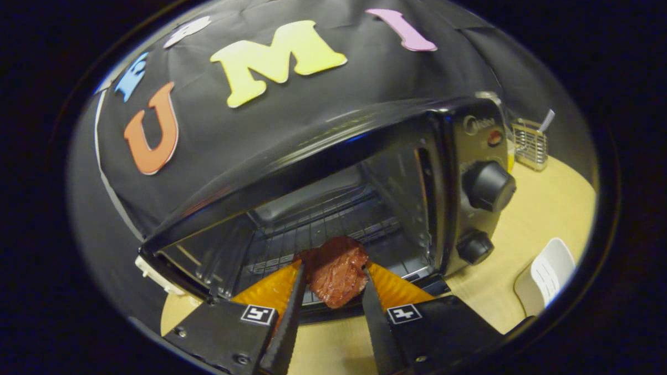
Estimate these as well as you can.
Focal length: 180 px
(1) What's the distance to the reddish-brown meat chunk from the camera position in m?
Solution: The depth is 0.139 m.
